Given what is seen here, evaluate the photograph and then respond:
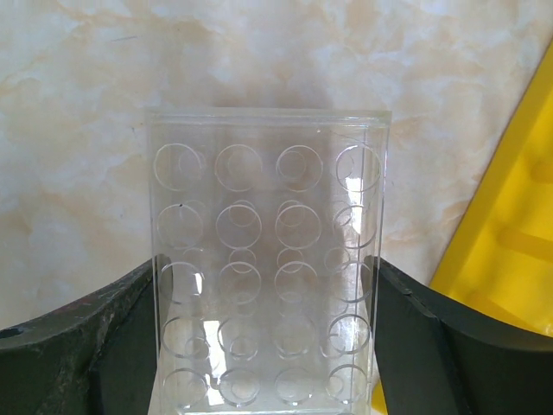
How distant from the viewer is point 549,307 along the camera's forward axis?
6.73 inches

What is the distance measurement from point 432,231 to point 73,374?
0.156 metres

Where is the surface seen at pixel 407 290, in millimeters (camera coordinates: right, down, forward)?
(36, 23, 101)

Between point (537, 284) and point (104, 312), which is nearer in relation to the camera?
point (104, 312)

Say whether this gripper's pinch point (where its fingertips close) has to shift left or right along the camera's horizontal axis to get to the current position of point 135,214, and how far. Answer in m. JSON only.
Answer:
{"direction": "left", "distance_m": 0.062}

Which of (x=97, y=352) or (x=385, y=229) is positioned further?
(x=385, y=229)

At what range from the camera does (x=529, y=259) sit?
16.7cm

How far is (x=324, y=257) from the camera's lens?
6.09 inches

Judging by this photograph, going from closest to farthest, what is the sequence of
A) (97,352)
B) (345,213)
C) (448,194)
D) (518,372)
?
(518,372)
(97,352)
(345,213)
(448,194)

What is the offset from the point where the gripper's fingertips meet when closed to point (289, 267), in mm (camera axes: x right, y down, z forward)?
(7, 3, 5)

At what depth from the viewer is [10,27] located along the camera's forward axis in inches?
6.22

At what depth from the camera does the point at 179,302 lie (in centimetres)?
15.3

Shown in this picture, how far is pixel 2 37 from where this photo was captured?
0.158m

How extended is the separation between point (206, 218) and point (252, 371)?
68 mm

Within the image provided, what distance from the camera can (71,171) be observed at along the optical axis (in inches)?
6.54

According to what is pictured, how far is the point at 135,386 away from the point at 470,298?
143 millimetres

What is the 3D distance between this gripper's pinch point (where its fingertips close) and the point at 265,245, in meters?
0.008

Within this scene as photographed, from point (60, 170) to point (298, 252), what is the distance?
0.365ft

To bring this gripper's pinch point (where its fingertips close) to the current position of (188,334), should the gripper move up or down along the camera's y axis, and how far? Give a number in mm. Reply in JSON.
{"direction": "down", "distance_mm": 31}

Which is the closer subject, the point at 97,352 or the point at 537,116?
the point at 97,352

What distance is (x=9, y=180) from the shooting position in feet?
0.542

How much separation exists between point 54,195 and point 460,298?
18.9 cm

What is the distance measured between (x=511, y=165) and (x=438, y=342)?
11.8cm

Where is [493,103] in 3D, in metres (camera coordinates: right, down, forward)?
(0.101, -0.049, 0.171)

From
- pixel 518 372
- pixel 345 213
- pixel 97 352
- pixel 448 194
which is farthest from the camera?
pixel 448 194

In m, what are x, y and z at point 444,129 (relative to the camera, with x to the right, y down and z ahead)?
(0.078, -0.036, 0.172)

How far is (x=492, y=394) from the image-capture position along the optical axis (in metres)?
0.060
